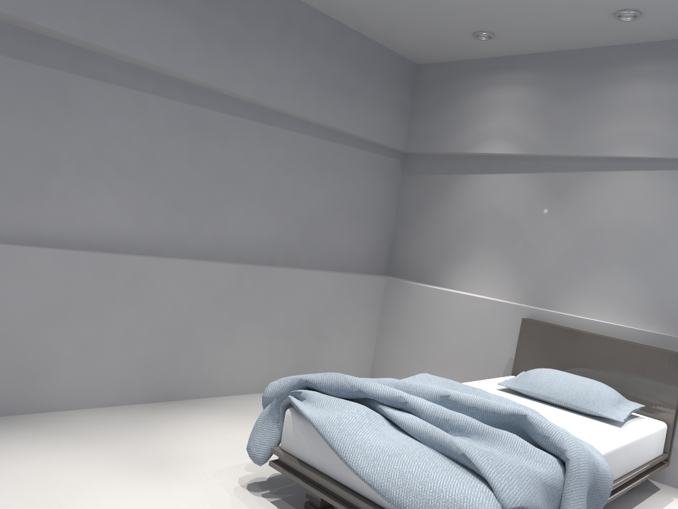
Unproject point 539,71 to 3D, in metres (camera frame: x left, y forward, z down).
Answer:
(-1.47, 4.32, -1.34)

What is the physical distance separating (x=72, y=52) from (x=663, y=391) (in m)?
3.85

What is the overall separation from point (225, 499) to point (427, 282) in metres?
2.83

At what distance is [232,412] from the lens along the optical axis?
3.69 m

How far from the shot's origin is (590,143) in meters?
4.02

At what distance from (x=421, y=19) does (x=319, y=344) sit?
8.07ft

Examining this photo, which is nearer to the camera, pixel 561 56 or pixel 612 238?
pixel 612 238

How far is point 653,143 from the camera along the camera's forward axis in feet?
12.3

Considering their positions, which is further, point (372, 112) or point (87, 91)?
point (372, 112)

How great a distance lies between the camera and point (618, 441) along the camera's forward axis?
2861 mm

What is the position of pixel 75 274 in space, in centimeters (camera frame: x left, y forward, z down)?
(145, 323, 11)

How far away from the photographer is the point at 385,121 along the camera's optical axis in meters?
4.84

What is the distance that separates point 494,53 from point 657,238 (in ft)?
5.98

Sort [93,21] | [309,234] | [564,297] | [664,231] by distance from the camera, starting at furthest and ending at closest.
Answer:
[309,234], [564,297], [664,231], [93,21]

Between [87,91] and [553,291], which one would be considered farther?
[553,291]

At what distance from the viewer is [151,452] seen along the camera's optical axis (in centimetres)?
292

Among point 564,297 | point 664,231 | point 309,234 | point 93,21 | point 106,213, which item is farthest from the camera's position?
point 309,234

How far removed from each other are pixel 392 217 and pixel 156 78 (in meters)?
2.43

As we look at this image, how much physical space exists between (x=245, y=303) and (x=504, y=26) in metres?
2.56

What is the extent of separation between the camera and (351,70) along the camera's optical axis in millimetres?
4484

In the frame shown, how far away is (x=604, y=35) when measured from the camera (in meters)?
3.83

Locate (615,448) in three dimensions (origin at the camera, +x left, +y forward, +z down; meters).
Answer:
(-1.31, 2.78, 0.92)

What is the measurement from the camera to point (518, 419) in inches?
96.9
